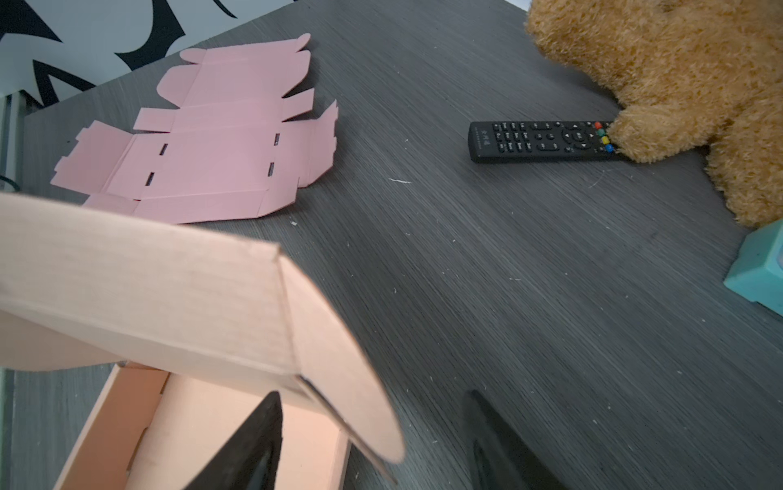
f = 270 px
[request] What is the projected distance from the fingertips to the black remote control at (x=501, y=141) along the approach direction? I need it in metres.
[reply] 0.224 metres
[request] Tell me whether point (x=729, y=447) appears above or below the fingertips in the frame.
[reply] Below
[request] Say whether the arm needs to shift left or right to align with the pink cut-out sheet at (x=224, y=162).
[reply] Left
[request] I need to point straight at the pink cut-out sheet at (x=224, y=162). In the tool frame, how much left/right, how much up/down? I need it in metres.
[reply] Left by 0.171 metres, up by 0.027 metres
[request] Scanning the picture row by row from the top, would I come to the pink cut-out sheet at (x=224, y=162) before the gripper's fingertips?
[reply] Yes
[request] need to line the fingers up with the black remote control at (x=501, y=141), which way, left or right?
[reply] Right
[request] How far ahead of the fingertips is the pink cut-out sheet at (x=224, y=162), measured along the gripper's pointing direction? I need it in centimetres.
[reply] 26.8 centimetres
